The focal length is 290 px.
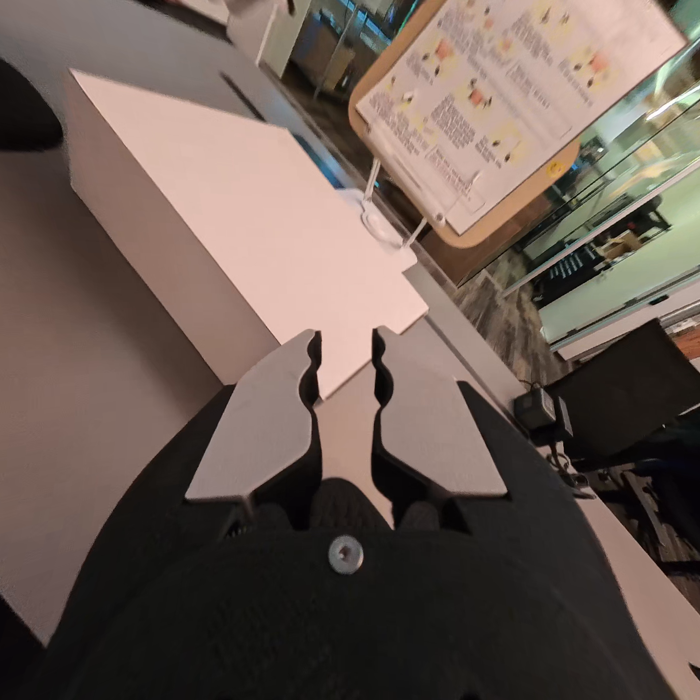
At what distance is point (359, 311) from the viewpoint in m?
0.28

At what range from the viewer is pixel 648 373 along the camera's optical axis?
3.251ft

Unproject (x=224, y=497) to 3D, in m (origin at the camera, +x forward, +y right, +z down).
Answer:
(0.063, -0.027, 0.032)

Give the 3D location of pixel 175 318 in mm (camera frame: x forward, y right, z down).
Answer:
(273, -162, -30)

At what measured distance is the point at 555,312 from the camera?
4241 millimetres

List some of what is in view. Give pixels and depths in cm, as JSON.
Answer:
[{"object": "box", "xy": [246, 208], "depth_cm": 25.7}]

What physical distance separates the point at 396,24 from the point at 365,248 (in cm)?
465.2

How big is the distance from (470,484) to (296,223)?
0.938 ft

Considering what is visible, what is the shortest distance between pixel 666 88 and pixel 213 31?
18.861ft

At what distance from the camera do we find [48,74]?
0.33 metres

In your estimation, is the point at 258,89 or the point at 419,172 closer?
the point at 419,172

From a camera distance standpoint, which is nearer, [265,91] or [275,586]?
[275,586]

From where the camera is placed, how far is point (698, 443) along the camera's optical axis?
1737 millimetres

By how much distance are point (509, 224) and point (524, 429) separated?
2.41 metres

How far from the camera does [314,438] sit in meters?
0.08

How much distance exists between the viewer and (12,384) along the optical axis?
0.634 feet

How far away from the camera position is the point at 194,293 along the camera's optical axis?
0.24m

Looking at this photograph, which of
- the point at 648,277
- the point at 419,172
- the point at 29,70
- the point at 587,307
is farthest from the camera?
the point at 587,307
